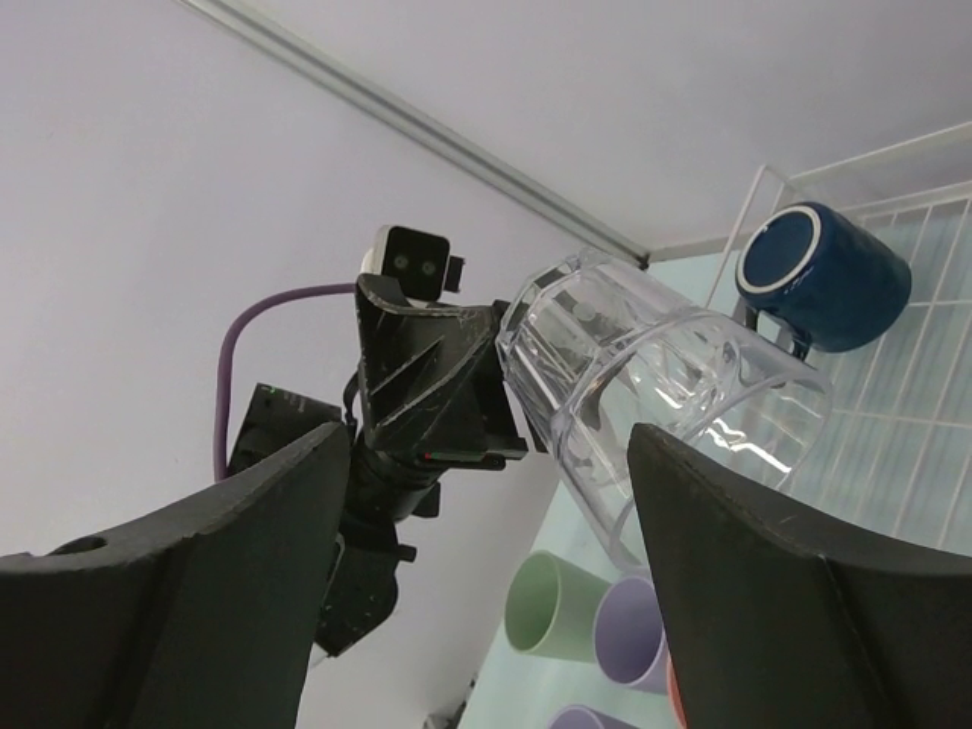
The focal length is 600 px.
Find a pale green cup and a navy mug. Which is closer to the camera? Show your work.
Pale green cup: pixel (562, 614), depth ≈ 47.6 cm
Navy mug: pixel (811, 272), depth ≈ 39.4 cm
Compare the depths: 39.4 < 47.6
Answer: navy mug
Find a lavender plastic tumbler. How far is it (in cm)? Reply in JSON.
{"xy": [629, 634], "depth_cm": 47.1}
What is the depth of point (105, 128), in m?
0.642
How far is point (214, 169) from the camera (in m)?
0.683
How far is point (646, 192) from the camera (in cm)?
69.3
